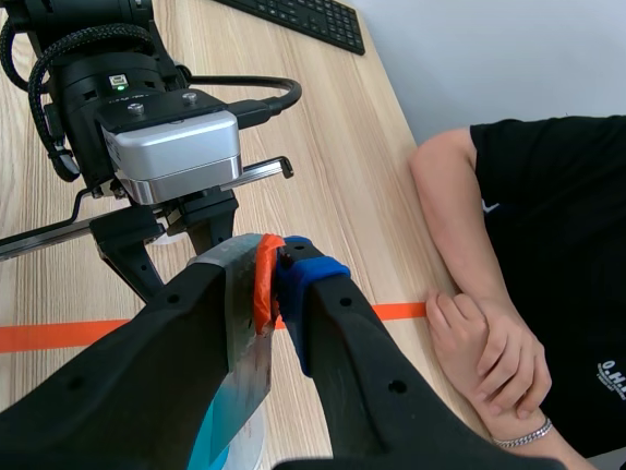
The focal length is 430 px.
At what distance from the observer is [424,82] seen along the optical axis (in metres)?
0.888

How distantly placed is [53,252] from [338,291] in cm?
35.2

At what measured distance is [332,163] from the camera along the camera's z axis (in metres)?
0.601

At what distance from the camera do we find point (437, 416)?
6.0cm

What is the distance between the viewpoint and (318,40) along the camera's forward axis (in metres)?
0.743

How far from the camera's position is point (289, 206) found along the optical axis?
522mm

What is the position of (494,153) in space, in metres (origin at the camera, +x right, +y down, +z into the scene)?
(0.257, -0.116, 0.604)

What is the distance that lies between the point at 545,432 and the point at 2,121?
0.639 meters

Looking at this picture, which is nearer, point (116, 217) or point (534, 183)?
point (116, 217)

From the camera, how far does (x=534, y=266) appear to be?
60.0 centimetres

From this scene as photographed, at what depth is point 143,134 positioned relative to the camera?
0.149m

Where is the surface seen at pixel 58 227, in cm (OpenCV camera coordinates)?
(-12.7, -0.4, 21.1)

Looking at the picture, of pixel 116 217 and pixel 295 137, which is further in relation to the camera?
pixel 295 137

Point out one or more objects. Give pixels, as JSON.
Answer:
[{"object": "beaker", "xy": [243, 460]}, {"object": "sheet", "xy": [243, 359]}]

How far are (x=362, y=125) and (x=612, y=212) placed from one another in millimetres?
364

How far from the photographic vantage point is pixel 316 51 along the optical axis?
28.56 inches

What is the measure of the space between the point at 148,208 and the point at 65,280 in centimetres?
19.1

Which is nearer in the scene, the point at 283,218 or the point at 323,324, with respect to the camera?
the point at 323,324
